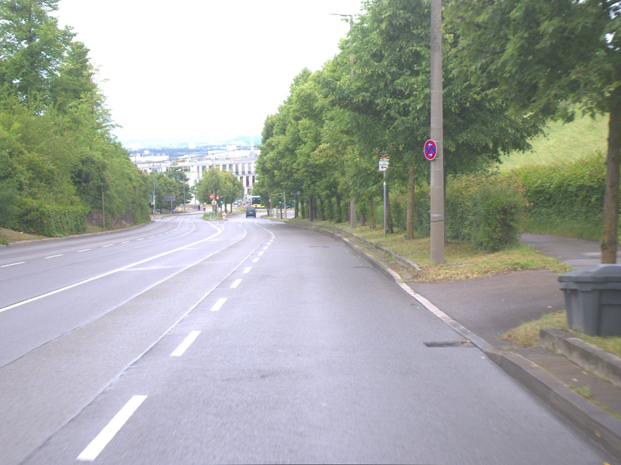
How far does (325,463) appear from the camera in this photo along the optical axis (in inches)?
317

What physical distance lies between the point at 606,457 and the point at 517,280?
15295 millimetres

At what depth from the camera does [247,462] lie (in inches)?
319

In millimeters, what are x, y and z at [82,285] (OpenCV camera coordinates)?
(-4491, 1043, 26217)

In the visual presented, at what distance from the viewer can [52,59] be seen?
250 feet

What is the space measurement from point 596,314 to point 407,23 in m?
20.5

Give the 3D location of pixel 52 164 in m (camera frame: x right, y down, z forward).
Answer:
(-12.41, -3.24, 64.17)

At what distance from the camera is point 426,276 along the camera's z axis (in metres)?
27.3

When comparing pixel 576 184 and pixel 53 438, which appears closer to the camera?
pixel 53 438

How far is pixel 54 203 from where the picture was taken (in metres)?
61.6

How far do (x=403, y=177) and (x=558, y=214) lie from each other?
5.89 m

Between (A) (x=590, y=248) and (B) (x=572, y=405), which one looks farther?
(A) (x=590, y=248)

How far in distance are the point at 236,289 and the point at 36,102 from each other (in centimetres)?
5555

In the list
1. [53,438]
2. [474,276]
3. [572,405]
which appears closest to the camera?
[53,438]

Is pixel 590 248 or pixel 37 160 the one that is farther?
pixel 37 160

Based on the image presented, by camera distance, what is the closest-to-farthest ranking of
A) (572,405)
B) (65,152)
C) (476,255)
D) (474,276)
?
1. (572,405)
2. (474,276)
3. (476,255)
4. (65,152)

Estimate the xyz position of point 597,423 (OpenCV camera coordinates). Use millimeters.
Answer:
(1939, 1280, 8965)

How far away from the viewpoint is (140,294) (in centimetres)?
2388

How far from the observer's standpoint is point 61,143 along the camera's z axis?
67.2m

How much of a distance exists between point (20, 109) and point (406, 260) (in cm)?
3739

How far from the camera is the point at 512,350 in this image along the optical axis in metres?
13.6

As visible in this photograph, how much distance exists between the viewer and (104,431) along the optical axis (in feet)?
30.1

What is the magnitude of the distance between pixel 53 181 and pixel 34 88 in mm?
15364
